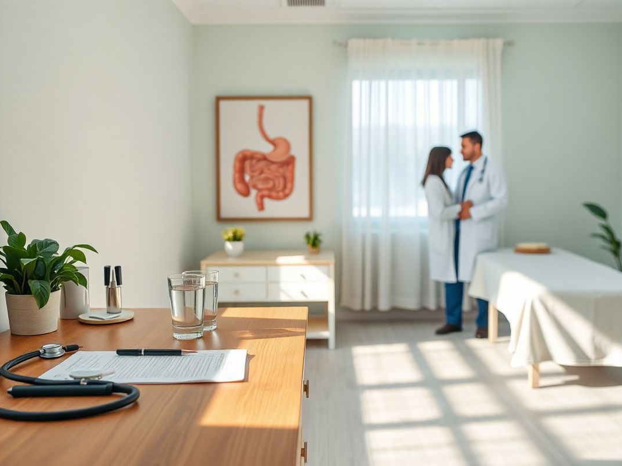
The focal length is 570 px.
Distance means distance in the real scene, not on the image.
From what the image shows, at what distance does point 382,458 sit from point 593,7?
3.79 meters

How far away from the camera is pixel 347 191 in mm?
4427

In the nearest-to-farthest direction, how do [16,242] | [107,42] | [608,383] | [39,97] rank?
[16,242] → [39,97] → [107,42] → [608,383]

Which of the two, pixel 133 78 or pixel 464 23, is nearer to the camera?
pixel 133 78

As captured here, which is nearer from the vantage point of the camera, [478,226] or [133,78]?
[133,78]

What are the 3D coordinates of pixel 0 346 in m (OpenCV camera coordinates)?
(-0.77, 0.28, 1.44)

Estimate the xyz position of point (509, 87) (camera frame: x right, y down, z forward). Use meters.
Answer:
(1.56, -1.15, 4.50)

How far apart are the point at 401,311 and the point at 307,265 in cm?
114

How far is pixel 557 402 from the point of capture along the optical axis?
2847 millimetres

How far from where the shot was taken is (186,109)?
423 centimetres

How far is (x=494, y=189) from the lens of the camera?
4047mm

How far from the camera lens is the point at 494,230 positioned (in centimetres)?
413

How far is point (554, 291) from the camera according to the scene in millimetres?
2866

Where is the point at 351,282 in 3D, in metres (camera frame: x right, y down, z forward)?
(0.32, 0.39, 4.54)

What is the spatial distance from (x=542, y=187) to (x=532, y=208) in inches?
7.2

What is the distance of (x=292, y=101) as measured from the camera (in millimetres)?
4431

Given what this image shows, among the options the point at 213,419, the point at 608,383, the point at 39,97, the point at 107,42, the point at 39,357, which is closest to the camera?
the point at 213,419

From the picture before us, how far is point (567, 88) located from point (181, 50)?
2967 mm

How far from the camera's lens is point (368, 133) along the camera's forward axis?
4.41 metres

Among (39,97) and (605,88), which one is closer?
(39,97)

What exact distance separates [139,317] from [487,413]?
1796mm

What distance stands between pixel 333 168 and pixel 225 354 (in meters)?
3.36

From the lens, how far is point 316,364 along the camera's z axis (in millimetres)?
3568
